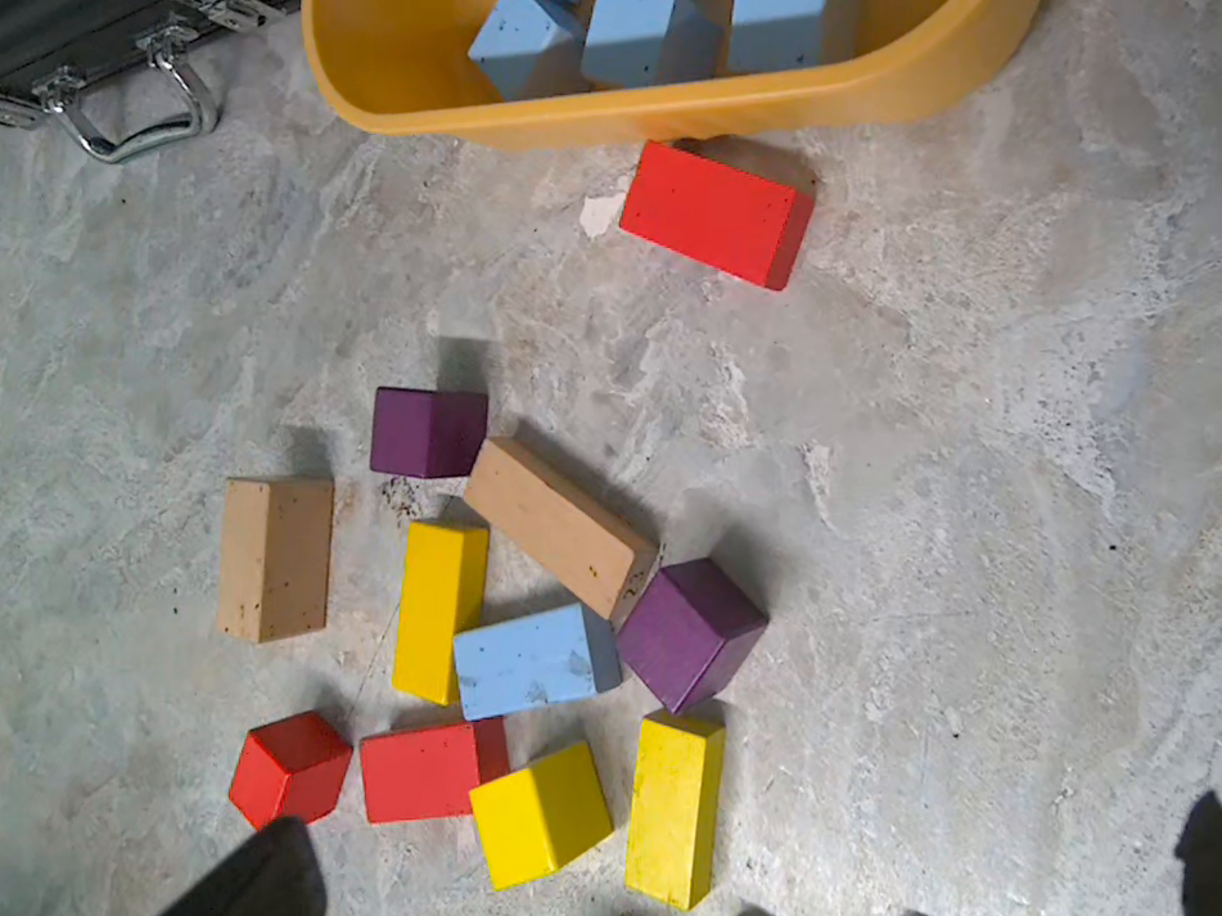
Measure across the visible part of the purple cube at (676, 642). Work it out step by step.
Physical size ≈ 3.8 cm
Edges: (642, 679), (733, 584)
Apparent size = √((733 - 642)² + (679 - 584)²) = 132 px
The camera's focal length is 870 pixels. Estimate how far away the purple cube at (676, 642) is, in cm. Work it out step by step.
Distance from the camera = focal length × physical size / apparent size = 870 × 3.8 / 132 = 25.0 cm
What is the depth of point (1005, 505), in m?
0.243
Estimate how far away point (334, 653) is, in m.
0.357
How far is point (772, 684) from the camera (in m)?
0.271
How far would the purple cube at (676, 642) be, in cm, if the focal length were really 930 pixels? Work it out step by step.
Distance from the camera = focal length × physical size / apparent size = 930 × 3.8 / 132 = 26.8 cm
